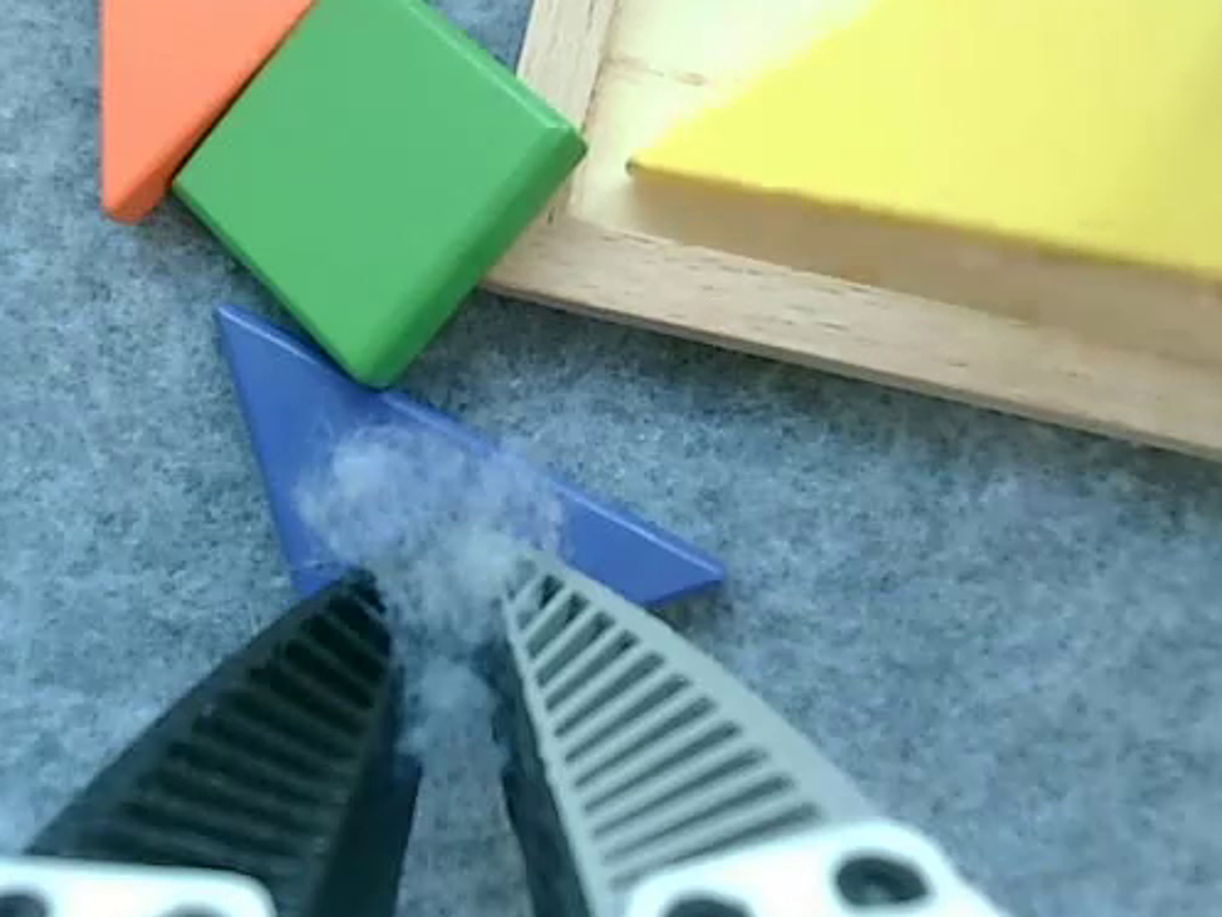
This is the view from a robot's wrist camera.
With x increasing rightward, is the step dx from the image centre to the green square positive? no
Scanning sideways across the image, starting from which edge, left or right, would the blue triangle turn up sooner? left
